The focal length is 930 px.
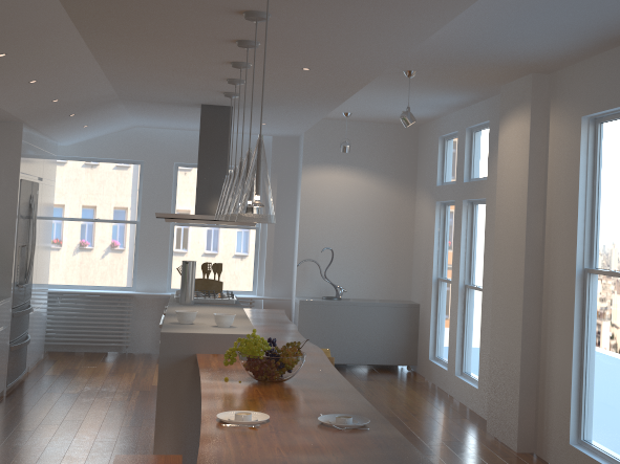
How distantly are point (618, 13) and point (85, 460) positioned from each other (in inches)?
163

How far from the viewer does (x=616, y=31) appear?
5.07m

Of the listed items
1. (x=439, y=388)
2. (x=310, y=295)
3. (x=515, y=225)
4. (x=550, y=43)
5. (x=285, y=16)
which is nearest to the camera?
(x=285, y=16)

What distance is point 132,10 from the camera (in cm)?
450

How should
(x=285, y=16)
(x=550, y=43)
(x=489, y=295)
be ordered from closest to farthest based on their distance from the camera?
(x=285, y=16)
(x=550, y=43)
(x=489, y=295)

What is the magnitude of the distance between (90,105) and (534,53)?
3882 mm

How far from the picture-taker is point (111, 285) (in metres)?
10.7

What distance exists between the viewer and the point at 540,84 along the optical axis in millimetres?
6562

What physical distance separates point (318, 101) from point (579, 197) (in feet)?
7.77

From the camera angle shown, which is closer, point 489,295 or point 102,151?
point 489,295

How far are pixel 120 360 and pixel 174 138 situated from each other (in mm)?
2530

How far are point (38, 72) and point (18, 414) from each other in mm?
2762

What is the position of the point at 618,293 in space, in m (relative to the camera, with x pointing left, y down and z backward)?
(-1.86, 0.37, -5.52)

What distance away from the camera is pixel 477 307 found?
27.1 ft

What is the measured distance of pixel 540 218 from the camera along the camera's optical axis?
21.6ft

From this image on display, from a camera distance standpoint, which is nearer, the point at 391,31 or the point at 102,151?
the point at 391,31

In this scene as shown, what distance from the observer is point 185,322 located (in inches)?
249

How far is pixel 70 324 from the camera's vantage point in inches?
415

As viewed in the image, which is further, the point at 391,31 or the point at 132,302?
the point at 132,302

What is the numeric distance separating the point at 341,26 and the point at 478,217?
4.26m

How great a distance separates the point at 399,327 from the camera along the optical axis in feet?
32.9

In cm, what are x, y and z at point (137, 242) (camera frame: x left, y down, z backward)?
(194, 11, -1071)

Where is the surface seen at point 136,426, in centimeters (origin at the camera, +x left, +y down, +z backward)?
(125, 142, -699)
